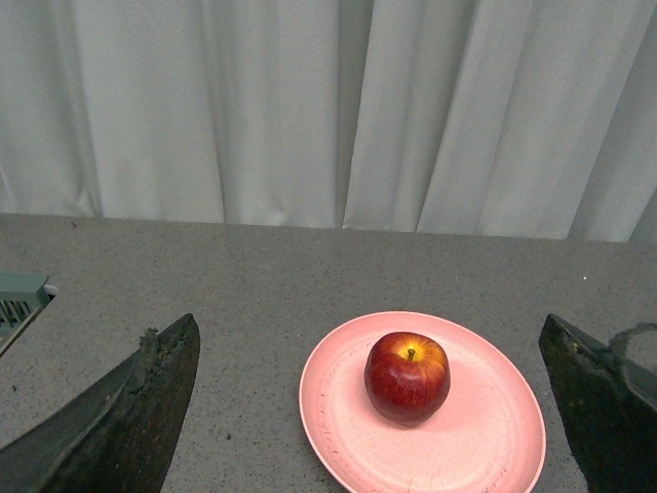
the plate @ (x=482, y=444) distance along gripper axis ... 6.2 inches
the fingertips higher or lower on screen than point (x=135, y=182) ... lower
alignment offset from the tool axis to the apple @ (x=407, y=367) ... right: 2.3 inches / down: 7.7 inches
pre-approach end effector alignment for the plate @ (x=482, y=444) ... right: 5.3 inches / down: 10.8 inches
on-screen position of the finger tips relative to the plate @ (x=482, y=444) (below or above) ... above
